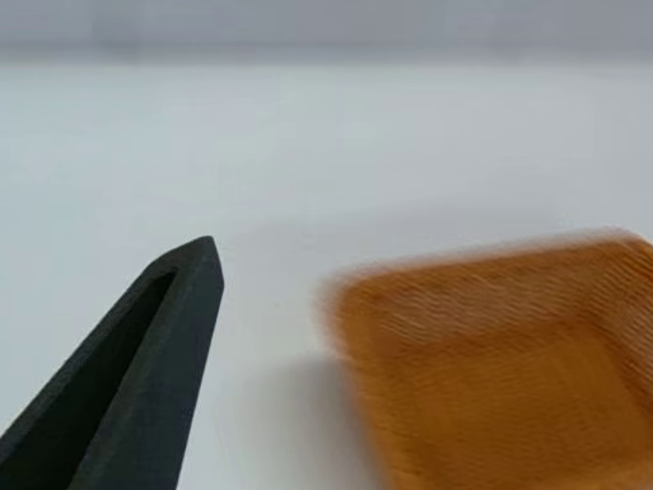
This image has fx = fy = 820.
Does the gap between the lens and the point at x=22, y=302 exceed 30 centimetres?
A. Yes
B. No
A

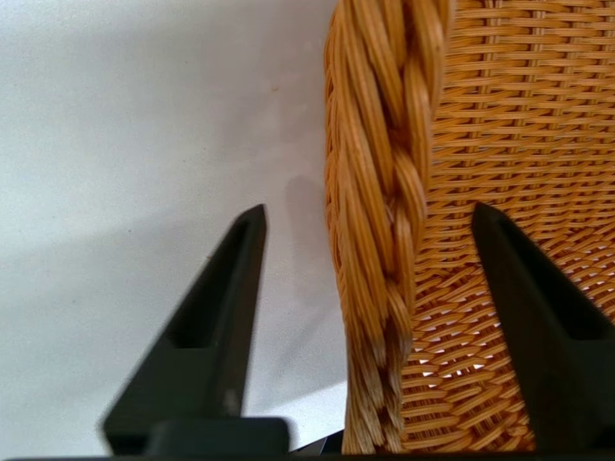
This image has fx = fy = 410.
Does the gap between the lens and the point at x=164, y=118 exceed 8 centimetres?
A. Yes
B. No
A

